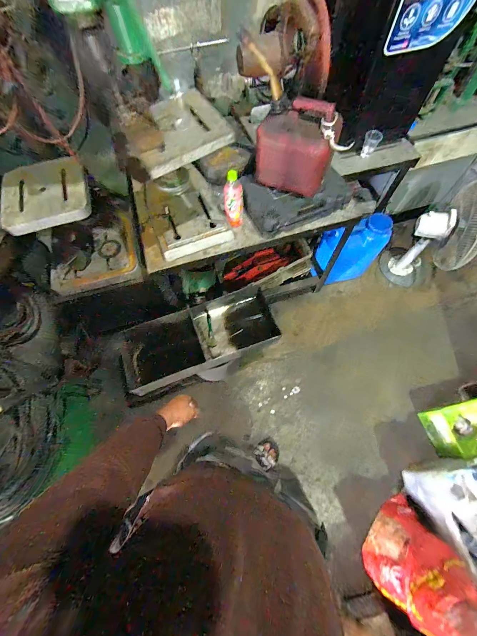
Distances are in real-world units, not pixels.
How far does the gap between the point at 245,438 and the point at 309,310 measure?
76.4 centimetres

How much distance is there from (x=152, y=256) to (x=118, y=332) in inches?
17.62

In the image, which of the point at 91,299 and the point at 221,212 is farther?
the point at 91,299

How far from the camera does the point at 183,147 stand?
0.636 metres

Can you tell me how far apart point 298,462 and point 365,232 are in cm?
112.6

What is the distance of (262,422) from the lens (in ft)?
4.236

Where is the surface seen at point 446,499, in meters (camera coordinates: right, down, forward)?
(0.799, 0.700, 0.991)

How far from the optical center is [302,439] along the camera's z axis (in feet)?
4.071

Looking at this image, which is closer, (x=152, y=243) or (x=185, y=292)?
(x=152, y=243)

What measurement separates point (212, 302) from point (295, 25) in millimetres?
964

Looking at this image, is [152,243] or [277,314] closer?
[152,243]

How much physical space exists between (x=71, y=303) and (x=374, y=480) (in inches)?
61.29

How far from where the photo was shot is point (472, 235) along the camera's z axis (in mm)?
1009

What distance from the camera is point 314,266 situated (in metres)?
1.381

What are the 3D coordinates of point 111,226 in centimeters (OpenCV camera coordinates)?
(-53.2, -38.4, 108.3)

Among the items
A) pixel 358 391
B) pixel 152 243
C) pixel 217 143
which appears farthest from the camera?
pixel 358 391

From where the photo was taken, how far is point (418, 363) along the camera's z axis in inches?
53.05

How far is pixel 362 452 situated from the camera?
126.8cm

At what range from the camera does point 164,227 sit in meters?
0.909

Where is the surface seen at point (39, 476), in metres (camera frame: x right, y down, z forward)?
(-0.668, 0.532, 0.864)

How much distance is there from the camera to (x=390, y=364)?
1384 millimetres

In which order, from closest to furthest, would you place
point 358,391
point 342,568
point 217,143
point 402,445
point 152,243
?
point 217,143 → point 152,243 → point 342,568 → point 402,445 → point 358,391

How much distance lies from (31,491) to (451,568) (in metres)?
1.399
